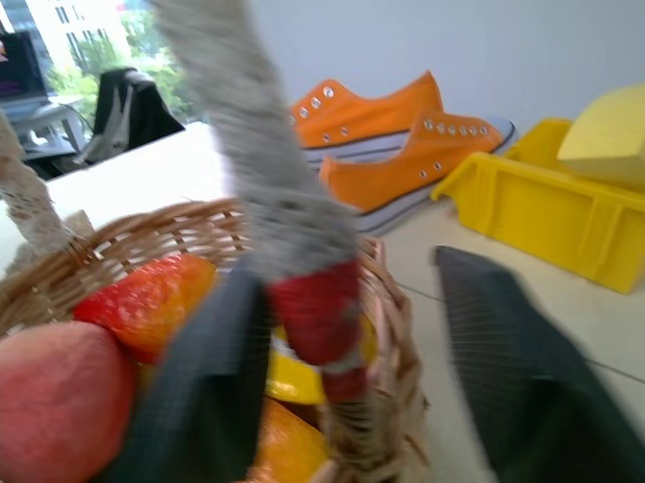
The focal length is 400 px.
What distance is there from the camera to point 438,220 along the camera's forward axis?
355 millimetres

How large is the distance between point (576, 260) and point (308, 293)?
268 mm

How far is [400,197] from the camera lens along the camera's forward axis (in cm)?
38.4

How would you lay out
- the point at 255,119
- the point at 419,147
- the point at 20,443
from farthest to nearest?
the point at 419,147 > the point at 20,443 > the point at 255,119

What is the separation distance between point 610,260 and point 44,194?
32.9 centimetres

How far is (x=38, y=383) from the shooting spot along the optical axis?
0.126m

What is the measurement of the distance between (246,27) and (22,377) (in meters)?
0.130

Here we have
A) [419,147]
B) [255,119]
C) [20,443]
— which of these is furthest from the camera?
[419,147]

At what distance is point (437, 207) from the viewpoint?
372 mm

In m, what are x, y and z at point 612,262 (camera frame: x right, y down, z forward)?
(0.189, 0.014, 0.253)

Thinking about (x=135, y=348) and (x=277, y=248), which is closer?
(x=277, y=248)

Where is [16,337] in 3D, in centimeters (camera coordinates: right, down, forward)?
(-10.6, 3.4, 13.9)

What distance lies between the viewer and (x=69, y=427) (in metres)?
0.124

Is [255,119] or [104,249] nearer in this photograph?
[255,119]

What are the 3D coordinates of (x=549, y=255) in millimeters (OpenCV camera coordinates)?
(172, 11, 294)

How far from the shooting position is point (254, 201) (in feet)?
0.209

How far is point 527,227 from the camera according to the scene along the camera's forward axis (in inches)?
11.65

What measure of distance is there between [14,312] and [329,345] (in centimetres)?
18.5

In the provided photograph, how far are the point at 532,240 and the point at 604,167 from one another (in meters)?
0.066

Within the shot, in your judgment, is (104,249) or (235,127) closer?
(235,127)

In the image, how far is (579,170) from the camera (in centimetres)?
27.2

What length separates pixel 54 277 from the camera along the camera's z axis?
0.664 feet
